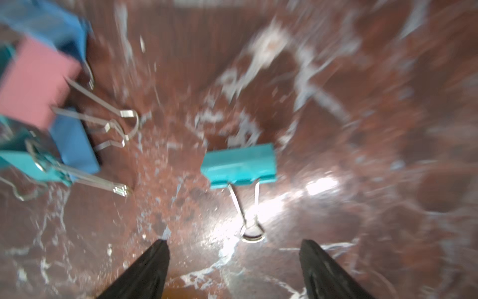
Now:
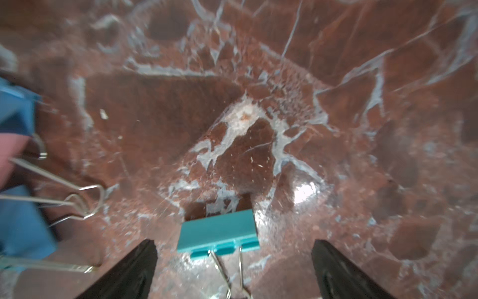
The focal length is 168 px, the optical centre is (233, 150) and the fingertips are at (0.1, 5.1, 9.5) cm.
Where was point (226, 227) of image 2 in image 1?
[245, 160]
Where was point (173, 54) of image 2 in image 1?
out of view
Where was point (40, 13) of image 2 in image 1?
out of view
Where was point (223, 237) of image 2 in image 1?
[242, 169]
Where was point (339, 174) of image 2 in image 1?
[364, 110]
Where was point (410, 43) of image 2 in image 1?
out of view
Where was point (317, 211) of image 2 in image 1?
[338, 150]
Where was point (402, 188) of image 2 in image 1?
[436, 130]
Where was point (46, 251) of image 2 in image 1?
[91, 169]
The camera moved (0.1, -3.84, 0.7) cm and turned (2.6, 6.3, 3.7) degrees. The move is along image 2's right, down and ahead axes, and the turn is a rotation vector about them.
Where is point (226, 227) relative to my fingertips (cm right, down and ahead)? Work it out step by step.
In image 1: (245, 160)
Lens distortion: small
Corrected for the turn = (245, 160) rotated by (-2.6, -6.3, -3.7) degrees = (227, 167)
Disparity in y = 167 − 227 = -60 px
Pixels from centre = 167 − 150 = 17 px
Depth = (focal length × move down − pixels from centre × move ahead) / disparity = (168 × (-3.84) − 17 × 0.7) / (-60) = (-645.12 − 11.9) / (-60) = -657.02 / (-60) = 11.0 cm
Right of the camera ≈ -0.5 cm
Down from the camera ≈ 4.7 cm
Offset = (right, down, depth) − fingertips = (-0.5, 4.7, 11.0) − (0.1, 5.1, 9.5) = (-0.6, -0.4, 1.5) cm
If I closed now, would that point be between the fingertips? maybe
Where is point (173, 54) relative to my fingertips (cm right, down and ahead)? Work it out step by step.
In image 1: out of view, so can't triangulate
Depth by eye ≈ 9.6 cm
Right of the camera ≈ -3.4 cm
Down from the camera ≈ -5.1 cm
Offset = (right, down, depth) − fingertips = (-3.4, -5.1, 9.6) − (0.1, 5.1, 9.5) = (-3.5, -10.2, 0.1) cm
If I closed now, would that point be between the fingertips? no
